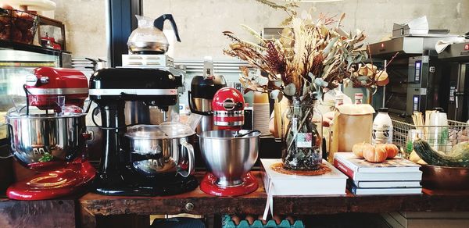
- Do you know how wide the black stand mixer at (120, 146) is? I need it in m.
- 0.30 metres.
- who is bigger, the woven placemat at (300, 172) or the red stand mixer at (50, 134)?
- The red stand mixer.
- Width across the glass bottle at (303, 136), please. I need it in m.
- 0.12 metres.
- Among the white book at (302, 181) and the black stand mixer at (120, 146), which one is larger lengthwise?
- The black stand mixer.
